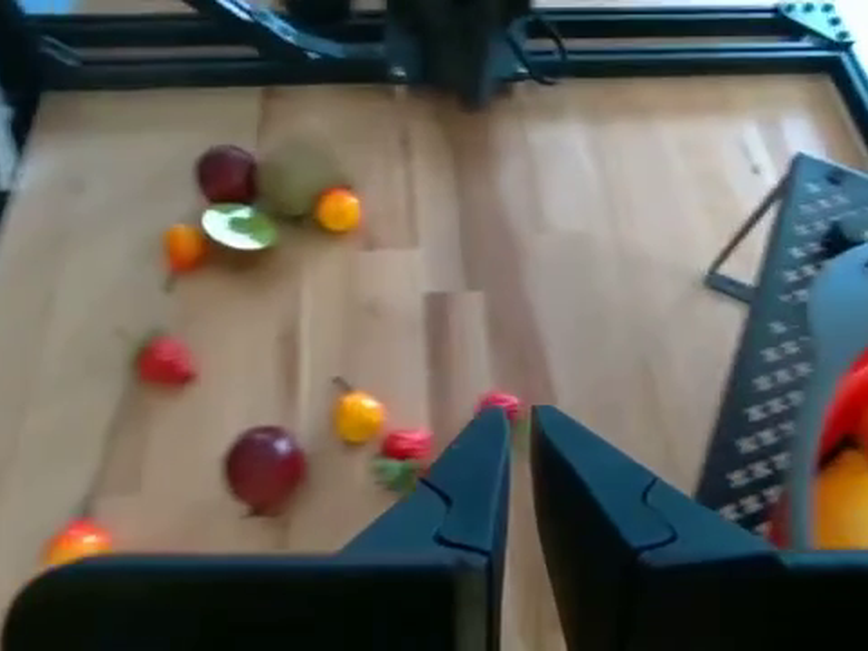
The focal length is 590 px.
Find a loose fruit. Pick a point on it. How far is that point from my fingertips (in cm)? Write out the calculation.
Where the fingertips would meet: at (527, 424), depth ~ 10.9 cm
Loose fruit: at (264, 465), depth ~ 33.4 cm
Forward = object depth - fingertip depth = 33.4 - 10.9 = 22.5 cm
Right of the fingertips ~ -12.8 cm
Down from the fingertips ~ 6.2 cm
Total distance = sqrt(forward**2 + right**2 + down**2) = sqrt(22.5**2 + (-12.8)**2 + 6.2**2) = 26.6 cm
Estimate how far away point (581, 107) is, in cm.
52.7
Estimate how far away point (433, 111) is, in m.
0.516
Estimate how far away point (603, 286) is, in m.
0.445
